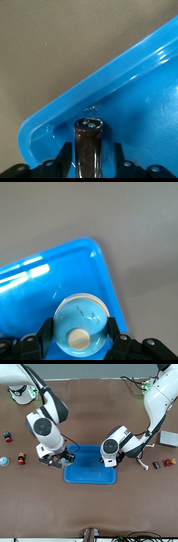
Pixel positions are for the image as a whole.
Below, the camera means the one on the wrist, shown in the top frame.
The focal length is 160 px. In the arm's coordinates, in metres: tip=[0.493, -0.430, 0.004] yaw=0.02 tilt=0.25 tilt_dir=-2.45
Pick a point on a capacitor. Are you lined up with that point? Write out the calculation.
Capacitor: pixel (88, 150)
Spot straight below the gripper: (92, 156)
Gap right in the image ≈ 0.001 m
Gap up in the image ≈ 0.020 m
Image right, in the arm's axes = (cos(yaw), sin(yaw)) = (cos(0.02), sin(0.02)) = (1.000, 0.020)
Image up, in the arm's axes = (-sin(yaw), cos(yaw)) = (-0.020, 1.000)
Move = gap right × image right + gap up × image up = 0.001 × (1.000, 0.020) + 0.020 × (-0.020, 1.000) = (0.001, 0.020) m
New position = tip + move = (0.493, -0.430) + (0.001, 0.020) = (0.494, -0.410) m
Length of the move = √(0.001² + 0.020²) = 0.02002 m
Lined up (within 0.02 m)? 0.02002 ≥ 0.02, so no
